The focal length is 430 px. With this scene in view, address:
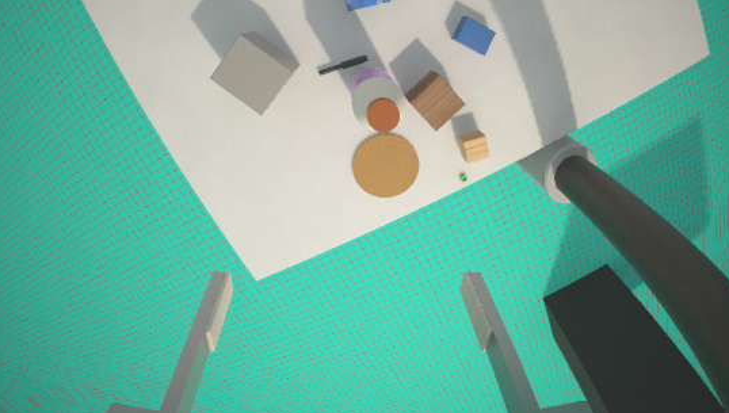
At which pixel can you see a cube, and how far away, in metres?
(473,146), 0.535 metres

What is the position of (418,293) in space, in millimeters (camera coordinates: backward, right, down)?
(-1604, 204, 327)

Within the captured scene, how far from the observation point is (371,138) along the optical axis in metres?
0.552

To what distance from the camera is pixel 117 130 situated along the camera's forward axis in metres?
1.280

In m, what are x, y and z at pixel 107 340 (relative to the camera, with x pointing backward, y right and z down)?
(-1.684, -1.165, 0.648)

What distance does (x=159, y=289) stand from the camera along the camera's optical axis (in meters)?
1.559

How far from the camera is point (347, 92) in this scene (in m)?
0.529

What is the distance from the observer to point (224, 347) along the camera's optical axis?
1694mm

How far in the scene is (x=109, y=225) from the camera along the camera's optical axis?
143.2 cm

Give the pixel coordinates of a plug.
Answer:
(344, 65)

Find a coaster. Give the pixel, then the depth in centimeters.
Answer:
(385,165), 56.8 centimeters

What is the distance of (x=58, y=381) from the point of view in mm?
1832

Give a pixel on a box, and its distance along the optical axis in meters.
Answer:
(255, 71), 0.432 meters

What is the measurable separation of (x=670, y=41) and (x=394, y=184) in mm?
484

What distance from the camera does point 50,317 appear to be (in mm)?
1631

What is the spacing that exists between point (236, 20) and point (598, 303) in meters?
1.568

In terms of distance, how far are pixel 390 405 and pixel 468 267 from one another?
0.814m

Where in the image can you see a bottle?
[377,98]

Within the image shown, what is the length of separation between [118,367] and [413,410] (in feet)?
4.718

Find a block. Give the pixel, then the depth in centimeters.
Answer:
(434, 99), 48.9 centimeters
